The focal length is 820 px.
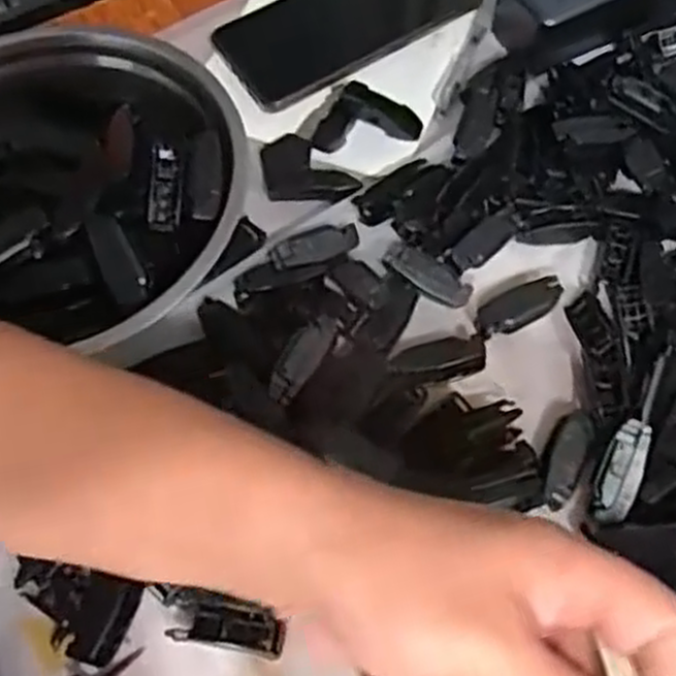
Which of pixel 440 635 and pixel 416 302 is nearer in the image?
pixel 440 635

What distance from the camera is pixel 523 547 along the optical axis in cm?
23.6

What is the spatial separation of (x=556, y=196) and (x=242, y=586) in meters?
0.28

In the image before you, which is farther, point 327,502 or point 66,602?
point 66,602

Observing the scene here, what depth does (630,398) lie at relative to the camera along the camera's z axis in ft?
1.30

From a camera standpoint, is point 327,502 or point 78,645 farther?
point 78,645

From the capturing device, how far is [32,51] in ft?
1.49

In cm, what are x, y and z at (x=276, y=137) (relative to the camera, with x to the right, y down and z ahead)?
(-3.7, -12.2, 48.5)

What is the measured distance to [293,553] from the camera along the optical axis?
0.24 m

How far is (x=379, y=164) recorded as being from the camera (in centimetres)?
47.4

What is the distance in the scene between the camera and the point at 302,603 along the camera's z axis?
0.794 ft

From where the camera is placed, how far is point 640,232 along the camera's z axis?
1.446ft

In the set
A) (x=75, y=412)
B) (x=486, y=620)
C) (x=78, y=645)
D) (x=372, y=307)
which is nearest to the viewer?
(x=486, y=620)

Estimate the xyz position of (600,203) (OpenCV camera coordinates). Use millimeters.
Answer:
(147, -75, 443)

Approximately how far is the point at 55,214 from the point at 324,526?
253 mm

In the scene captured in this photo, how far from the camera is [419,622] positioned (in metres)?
0.22

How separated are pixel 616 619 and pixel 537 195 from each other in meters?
0.26

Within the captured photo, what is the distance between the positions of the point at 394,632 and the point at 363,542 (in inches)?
0.91

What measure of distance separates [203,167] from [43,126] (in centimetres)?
10.3

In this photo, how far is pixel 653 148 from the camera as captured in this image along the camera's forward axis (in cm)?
43.5

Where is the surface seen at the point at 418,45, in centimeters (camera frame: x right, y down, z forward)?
(5.2, -18.7, 50.1)

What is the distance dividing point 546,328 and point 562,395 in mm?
36

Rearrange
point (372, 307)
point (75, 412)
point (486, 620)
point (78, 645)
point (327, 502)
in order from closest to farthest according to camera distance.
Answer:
point (486, 620)
point (327, 502)
point (75, 412)
point (78, 645)
point (372, 307)
